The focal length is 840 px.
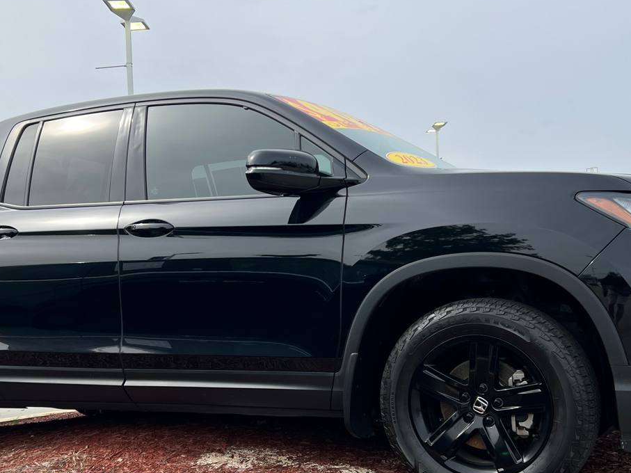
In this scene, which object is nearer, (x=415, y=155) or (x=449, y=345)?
(x=449, y=345)

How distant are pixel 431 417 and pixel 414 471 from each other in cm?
24

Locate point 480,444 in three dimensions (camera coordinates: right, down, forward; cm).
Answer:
(67, 85, 343)

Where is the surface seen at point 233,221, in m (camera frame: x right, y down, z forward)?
(-0.37, -0.07, 3.77)

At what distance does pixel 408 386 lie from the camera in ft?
11.3

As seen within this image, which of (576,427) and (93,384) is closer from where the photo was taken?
(576,427)

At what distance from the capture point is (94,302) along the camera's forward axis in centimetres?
403

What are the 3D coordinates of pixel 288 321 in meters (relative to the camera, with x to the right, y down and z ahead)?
(-0.12, 0.37, 3.63)

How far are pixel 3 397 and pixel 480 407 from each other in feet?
8.36

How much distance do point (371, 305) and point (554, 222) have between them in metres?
0.79

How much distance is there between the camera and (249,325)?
3.70 m

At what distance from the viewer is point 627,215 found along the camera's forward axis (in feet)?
10.8

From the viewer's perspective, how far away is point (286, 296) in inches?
143

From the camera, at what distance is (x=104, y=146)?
4392 millimetres

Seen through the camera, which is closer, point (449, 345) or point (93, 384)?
point (449, 345)

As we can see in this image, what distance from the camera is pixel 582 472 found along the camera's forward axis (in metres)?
3.96

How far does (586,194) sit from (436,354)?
2.80 feet

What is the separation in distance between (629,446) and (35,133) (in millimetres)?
3441

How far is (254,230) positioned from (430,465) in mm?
1249

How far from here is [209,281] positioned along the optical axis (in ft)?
12.3

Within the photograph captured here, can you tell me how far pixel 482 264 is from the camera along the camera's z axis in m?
3.36
